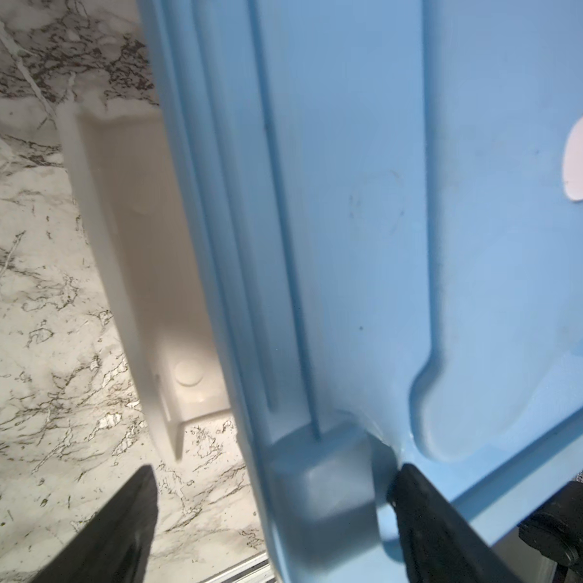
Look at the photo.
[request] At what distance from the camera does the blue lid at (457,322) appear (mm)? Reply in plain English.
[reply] Approximately 88 millimetres.
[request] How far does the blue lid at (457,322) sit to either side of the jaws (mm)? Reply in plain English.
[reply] 51 millimetres right to line up with the blue lid at (457,322).
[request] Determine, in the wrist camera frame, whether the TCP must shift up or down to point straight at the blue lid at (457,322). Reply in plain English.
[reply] Should be up.
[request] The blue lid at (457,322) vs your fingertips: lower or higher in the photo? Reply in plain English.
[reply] In the photo, the blue lid at (457,322) appears higher than the fingertips.
